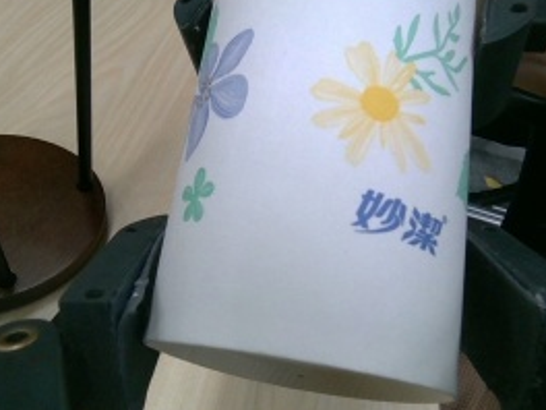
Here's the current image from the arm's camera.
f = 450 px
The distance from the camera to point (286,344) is 2 in.
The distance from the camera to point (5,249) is 8 in.
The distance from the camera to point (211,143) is 3 in.
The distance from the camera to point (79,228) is 8 in.
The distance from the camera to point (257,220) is 2 in.
